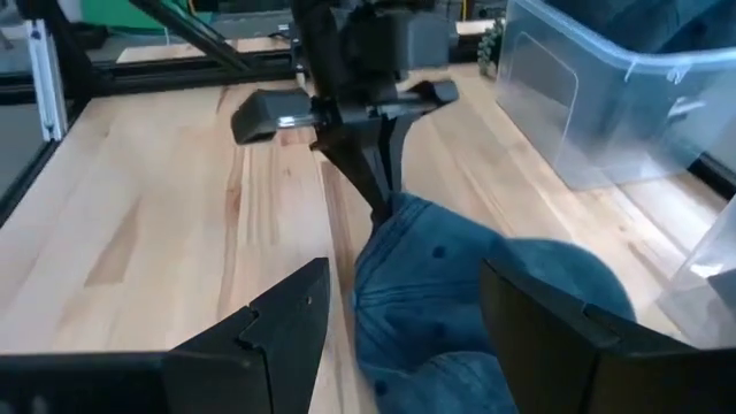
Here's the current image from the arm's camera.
For this frame, decide whether the end effector is aligned with the hat seen at (460,299) to within 2 inches. Write 1 for yes and 0 for no.
0
gripper pushed 2 inches where it points... still short of the hat seen at (460,299)? Write 1 for yes and 0 for no.
1
